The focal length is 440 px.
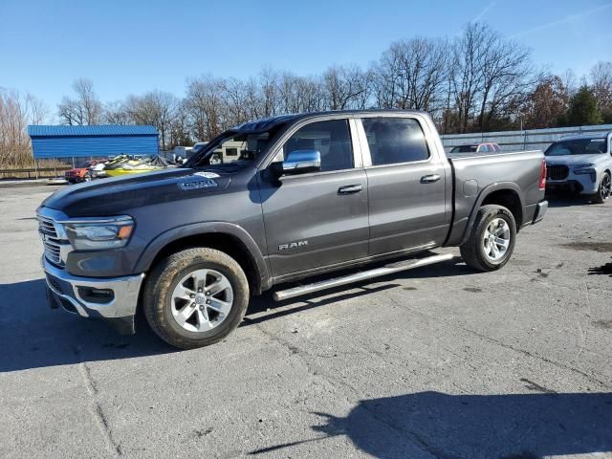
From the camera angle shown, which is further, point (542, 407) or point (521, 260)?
point (521, 260)

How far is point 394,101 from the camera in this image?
6372cm

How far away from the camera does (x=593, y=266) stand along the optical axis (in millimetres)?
5848

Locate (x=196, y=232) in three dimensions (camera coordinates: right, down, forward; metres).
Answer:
(-0.90, 0.03, 3.63)

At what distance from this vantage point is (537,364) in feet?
10.8

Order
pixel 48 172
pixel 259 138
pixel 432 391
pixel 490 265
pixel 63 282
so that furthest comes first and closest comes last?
pixel 48 172 → pixel 490 265 → pixel 259 138 → pixel 63 282 → pixel 432 391

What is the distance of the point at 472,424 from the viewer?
2611 millimetres

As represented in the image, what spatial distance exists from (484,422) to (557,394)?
2.09ft

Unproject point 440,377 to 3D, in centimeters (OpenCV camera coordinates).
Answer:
(96, 105, 316)

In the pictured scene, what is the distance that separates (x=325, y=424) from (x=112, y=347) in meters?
2.20

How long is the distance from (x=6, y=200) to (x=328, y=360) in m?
20.4

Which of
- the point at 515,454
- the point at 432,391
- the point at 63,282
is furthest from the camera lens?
the point at 63,282

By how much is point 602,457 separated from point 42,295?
5.70m

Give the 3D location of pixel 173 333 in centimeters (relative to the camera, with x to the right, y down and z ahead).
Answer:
(-108, 85, 363)

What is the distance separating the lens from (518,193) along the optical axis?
581cm

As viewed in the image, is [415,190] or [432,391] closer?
[432,391]

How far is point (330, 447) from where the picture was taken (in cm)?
246

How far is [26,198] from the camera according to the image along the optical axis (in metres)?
19.9

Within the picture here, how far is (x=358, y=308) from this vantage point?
180 inches

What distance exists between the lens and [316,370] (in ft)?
11.0

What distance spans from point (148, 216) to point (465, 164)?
12.0ft

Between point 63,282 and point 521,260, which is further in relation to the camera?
point 521,260

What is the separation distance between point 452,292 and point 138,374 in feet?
11.1
